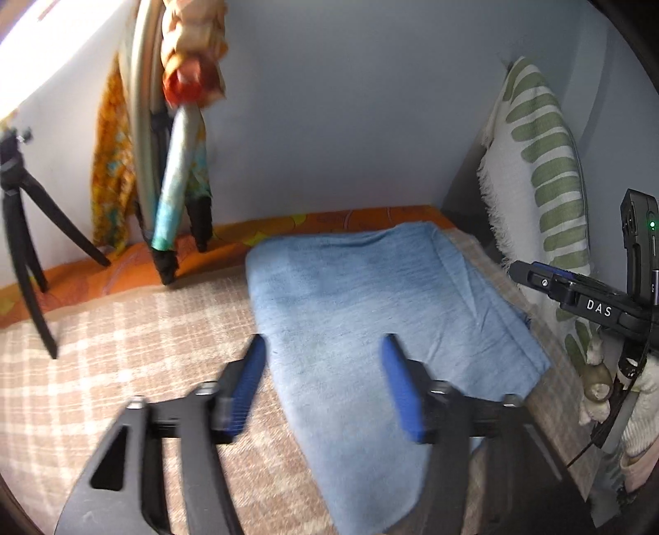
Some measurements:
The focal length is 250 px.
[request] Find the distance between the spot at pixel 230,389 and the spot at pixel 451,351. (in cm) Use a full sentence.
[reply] A string stretched from the spot at pixel 230,389 to the spot at pixel 451,351 would measure 16.3 cm.
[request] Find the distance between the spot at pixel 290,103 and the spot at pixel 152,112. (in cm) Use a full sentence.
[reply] A string stretched from the spot at pixel 290,103 to the spot at pixel 152,112 would measure 14.5 cm.
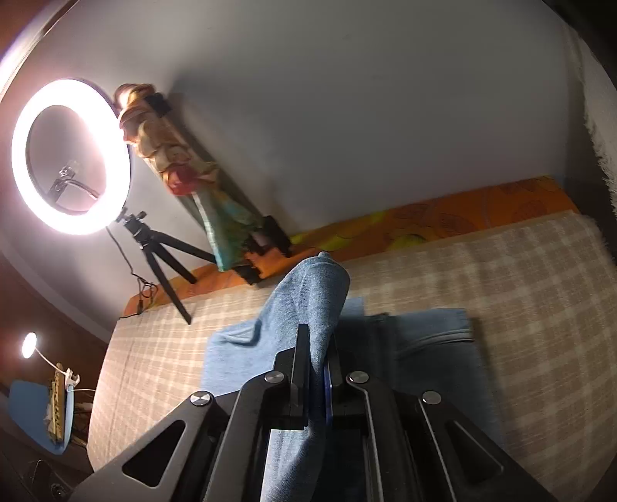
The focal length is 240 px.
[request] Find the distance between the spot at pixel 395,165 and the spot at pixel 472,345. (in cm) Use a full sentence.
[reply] A string stretched from the spot at pixel 395,165 to the spot at pixel 472,345 would measure 22.7 cm.
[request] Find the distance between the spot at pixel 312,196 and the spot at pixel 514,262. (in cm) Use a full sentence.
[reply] A string stretched from the spot at pixel 312,196 to the spot at pixel 514,262 would measure 27.4 cm.
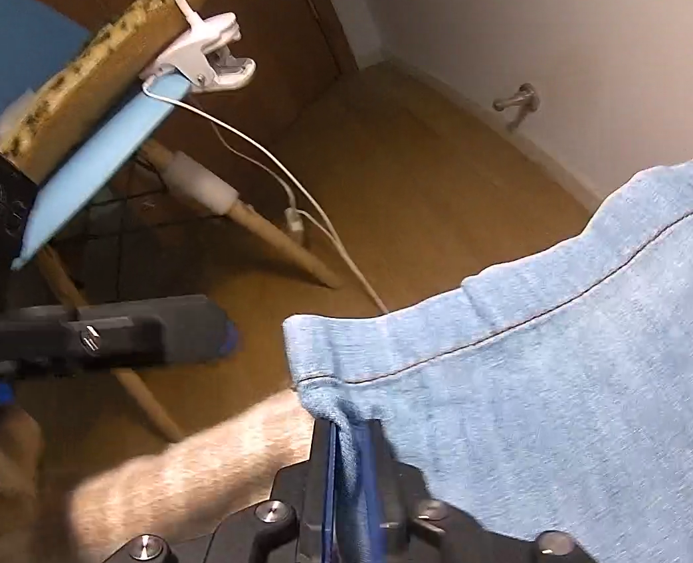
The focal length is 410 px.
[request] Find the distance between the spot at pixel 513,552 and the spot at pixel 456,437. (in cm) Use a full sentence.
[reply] A string stretched from the spot at pixel 513,552 to the spot at pixel 456,437 would measure 5.0 cm.
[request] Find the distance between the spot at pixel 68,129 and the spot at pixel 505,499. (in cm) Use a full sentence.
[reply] A string stretched from the spot at pixel 68,129 to the spot at pixel 505,499 would measure 38.9 cm.
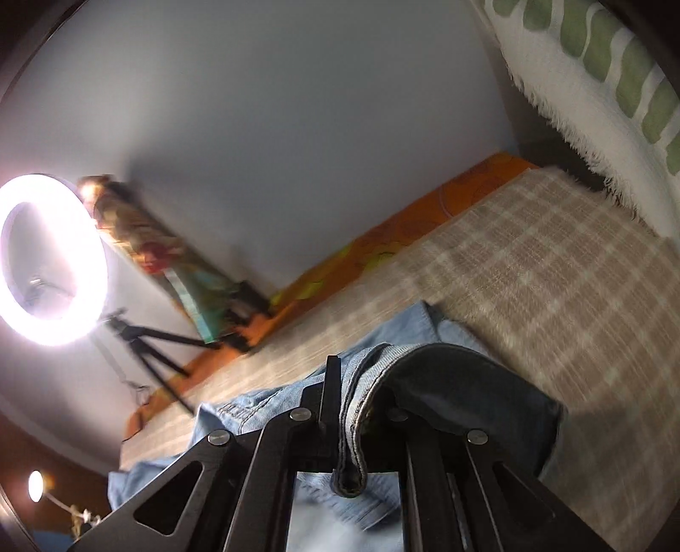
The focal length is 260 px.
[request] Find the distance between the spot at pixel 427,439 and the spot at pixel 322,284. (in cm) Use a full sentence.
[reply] A string stretched from the spot at pixel 427,439 to the spot at pixel 322,284 would measure 29.0 cm.
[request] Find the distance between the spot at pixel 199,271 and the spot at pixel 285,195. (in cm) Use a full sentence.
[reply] A string stretched from the spot at pixel 199,271 to the spot at pixel 285,195 would measure 14.5 cm.
